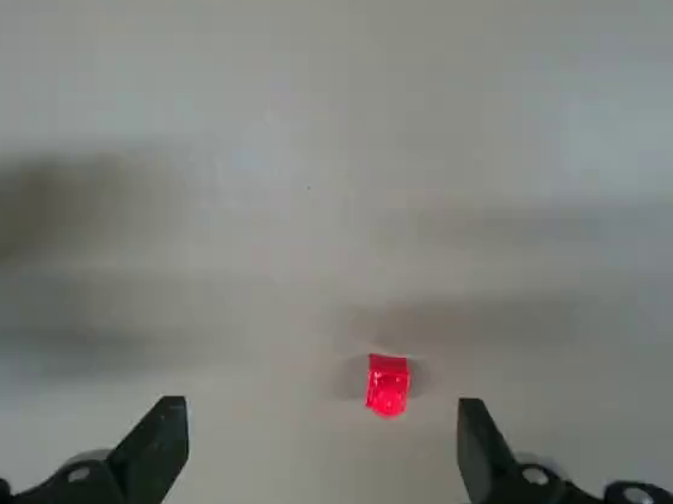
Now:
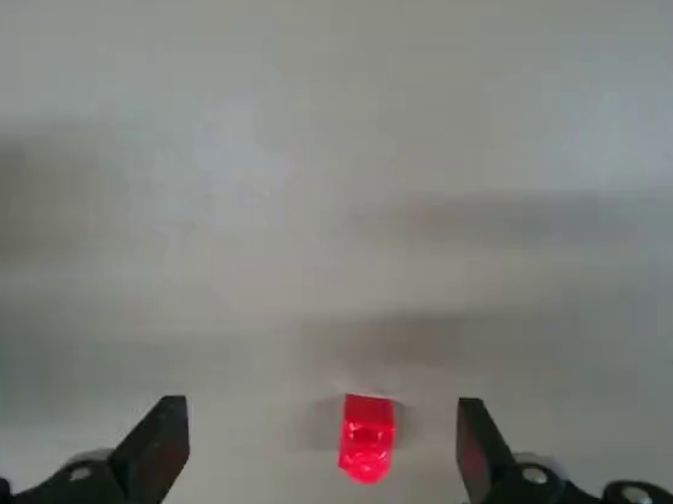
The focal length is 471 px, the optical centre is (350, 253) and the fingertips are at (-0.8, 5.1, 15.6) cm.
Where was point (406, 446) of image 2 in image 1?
[420, 396]
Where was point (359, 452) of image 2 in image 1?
[382, 393]
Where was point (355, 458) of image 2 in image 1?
[379, 398]
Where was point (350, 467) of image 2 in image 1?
[375, 405]
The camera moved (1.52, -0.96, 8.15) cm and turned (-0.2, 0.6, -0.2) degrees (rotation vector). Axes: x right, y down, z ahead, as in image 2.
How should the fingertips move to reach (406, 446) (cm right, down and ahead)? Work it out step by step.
Match in image 1: (420, 396)
Lens distortion: small
Without the rotation = (420, 396) rotated by (0.2, -0.6, 0.2) degrees = (414, 394)
Parallax in y = 394 - 446 = -52 px
Pixels from centre = 394 - 253 = 141 px
Depth = (focal length · move down - pixels from centre · move ahead) / parallax = (471 · (-0.96) - 141 · 8.15) / (-52) = (-452.16 - 1149.15) / (-52) = -1601.31 / (-52) = 30.8 cm
Right of the camera = (x - centre x) · depth / focal length = (406 - 350) · 30.8 / 471 = 3.7 cm
Down from the camera = (y - centre y) · depth / focal length = (446 - 253) · 30.8 / 471 = 12.6 cm
From the fingertips = (right, down, depth) - fingertips = (3.7, 12.6, 30.8) - (-0.8, 5.1, 15.6) = (4.5, 7.5, 15.2) cm
Would the fingertips close on that exact spot? no
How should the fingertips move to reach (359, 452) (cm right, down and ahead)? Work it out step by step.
Match in image 1: (382, 393)
Lens distortion: small
Without the rotation = (382, 393) rotated by (0.2, -0.6, 0.2) degrees = (377, 391)
Parallax in y = 391 - 452 = -61 px
Pixels from centre = 391 - 253 = 138 px
Depth = (focal length · move down - pixels from centre · move ahead) / parallax = (471 · (-0.96) - 138 · 8.15) / (-61) = (-452.16 - 1124.7) / (-61) = -1576.86 / (-61) = 25.9 cm
Right of the camera = (x - centre x) · depth / focal length = (359 - 350) · 25.9 / 471 = 0.5 cm
Down from the camera = (y - centre y) · depth / focal length = (452 - 253) · 25.9 / 471 = 10.9 cm
From the fingertips = (right, down, depth) - fingertips = (0.5, 10.9, 25.9) - (-0.8, 5.1, 15.6) = (1.3, 5.8, 10.3) cm
Would the fingertips close on that exact spot? no
